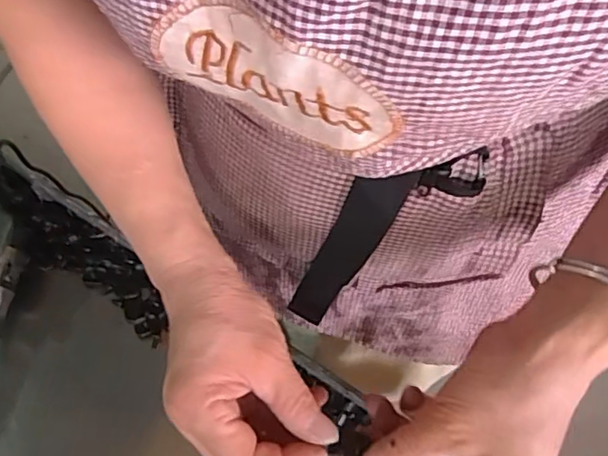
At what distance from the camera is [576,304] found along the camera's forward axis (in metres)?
0.287

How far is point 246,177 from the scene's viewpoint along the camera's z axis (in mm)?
389

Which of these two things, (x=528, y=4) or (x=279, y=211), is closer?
(x=528, y=4)

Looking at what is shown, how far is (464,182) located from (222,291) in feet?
0.483

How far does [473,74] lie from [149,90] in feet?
0.687

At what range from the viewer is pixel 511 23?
7.29 inches

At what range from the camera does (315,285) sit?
0.459m

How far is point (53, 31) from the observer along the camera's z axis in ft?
1.058

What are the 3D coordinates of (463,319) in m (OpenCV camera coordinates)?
(0.140, 0.084, 0.537)

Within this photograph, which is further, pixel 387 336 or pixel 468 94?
pixel 387 336

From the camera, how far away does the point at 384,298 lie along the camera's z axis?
1.641 ft

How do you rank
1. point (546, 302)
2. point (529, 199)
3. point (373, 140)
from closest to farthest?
1. point (373, 140)
2. point (546, 302)
3. point (529, 199)

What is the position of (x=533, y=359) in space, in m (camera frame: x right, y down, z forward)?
(0.105, 0.062, 0.280)

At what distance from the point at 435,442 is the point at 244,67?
0.652ft

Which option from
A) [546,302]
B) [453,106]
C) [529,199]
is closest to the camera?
[453,106]

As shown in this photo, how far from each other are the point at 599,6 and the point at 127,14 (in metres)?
0.176

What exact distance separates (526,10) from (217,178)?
0.865 feet

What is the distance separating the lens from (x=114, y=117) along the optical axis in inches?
12.81

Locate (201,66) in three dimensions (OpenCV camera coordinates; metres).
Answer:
(-0.047, -0.072, 0.262)

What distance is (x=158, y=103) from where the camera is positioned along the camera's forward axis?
1.148 ft

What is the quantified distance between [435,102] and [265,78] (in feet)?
0.232

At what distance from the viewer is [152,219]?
313 mm

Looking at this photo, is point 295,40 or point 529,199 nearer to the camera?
point 295,40
